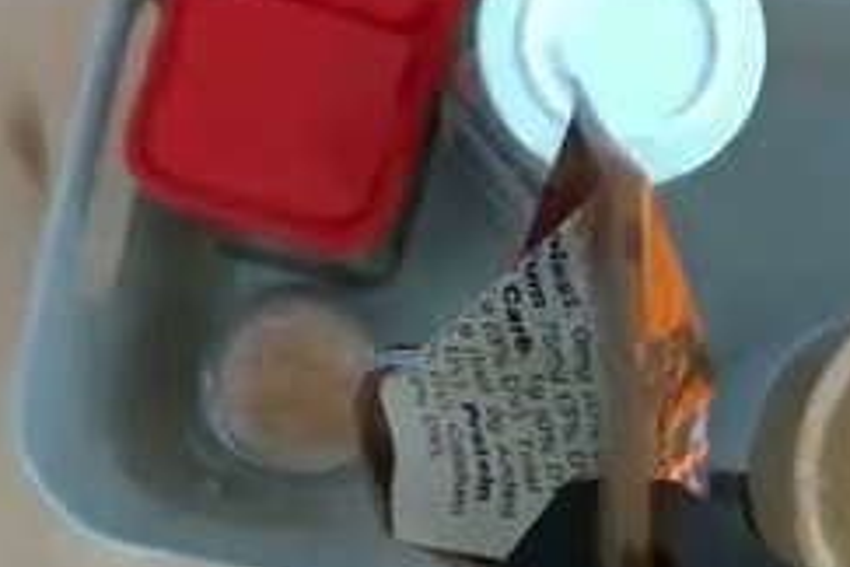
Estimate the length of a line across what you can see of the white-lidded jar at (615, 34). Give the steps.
Real span ≈ 4.4 cm
Opposite edges: (478, 17), (763, 53)
Span in the image = √((763 - 478)² + (53 - 17)²) = 287 px
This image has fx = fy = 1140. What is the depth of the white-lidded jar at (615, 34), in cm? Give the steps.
Distance = focal length × real span / span in the image = 1140 × 4.4 / 287 = 17.5 cm
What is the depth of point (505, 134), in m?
0.175
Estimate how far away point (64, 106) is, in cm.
27.5
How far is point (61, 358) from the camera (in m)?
0.201
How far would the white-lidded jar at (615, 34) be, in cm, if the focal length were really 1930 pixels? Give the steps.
Distance = focal length × real span / span in the image = 1930 × 4.4 / 287 = 29.6 cm
